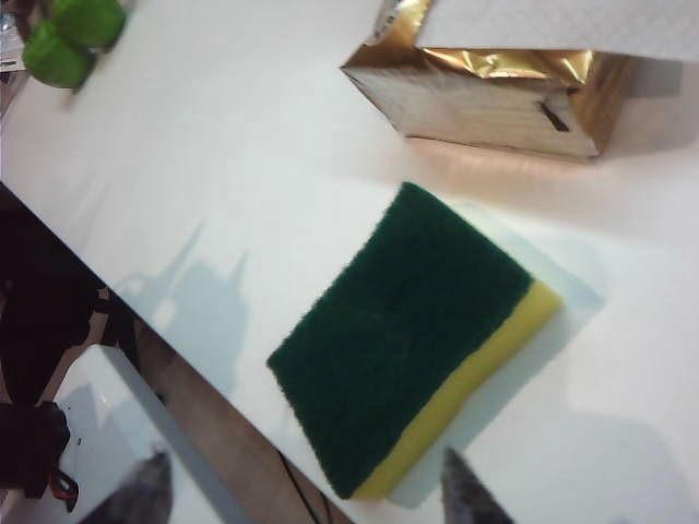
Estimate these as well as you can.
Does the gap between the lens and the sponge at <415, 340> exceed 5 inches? yes
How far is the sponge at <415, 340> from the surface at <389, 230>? 1.7 inches
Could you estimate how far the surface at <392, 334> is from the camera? 7.1 inches
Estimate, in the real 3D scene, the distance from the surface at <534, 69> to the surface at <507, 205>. 2.4 inches
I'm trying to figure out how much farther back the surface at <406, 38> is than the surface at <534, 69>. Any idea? 1.0 inches
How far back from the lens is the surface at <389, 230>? 7.6 inches
